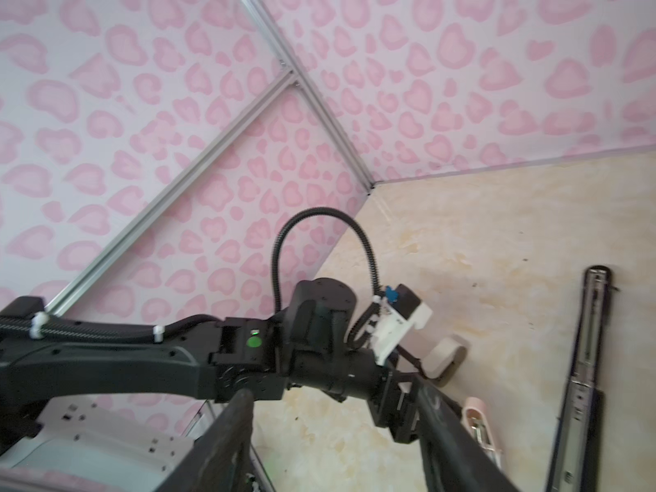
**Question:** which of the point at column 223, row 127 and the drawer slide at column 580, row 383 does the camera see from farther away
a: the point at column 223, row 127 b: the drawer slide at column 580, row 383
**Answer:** a

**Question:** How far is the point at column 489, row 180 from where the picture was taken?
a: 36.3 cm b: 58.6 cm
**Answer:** b

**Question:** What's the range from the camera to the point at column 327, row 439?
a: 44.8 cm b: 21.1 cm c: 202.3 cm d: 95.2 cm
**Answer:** a

